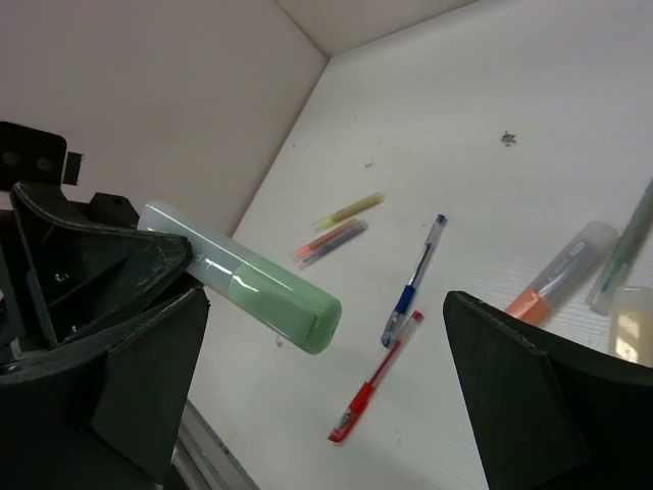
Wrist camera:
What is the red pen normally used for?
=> Writing in red ink
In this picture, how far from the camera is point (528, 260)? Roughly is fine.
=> 34 centimetres
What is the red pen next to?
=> The red pen is next to the blue pen on the white surface.
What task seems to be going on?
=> Picking up or sorting markers and pens
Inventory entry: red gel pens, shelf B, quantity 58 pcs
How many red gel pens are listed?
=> 58 pcs
